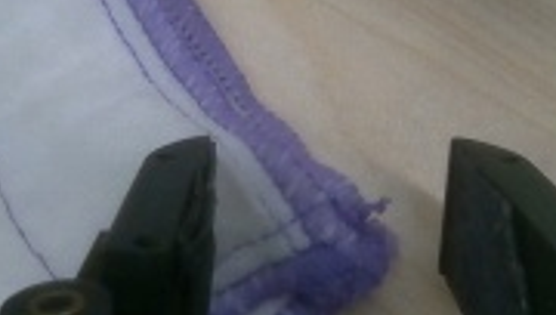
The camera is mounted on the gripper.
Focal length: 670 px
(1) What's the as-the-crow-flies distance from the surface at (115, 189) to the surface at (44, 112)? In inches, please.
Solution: approx. 1.2in
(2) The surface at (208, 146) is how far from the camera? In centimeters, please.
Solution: approx. 9.5cm
